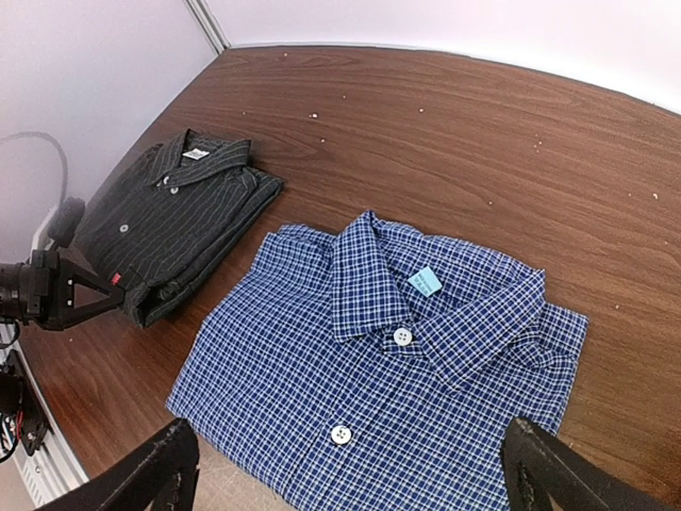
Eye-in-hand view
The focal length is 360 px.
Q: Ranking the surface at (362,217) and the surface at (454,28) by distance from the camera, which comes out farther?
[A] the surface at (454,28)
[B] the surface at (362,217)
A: A
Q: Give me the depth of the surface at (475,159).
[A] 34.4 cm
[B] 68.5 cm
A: A
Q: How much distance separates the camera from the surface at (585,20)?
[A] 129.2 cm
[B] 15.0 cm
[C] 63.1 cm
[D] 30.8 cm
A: D
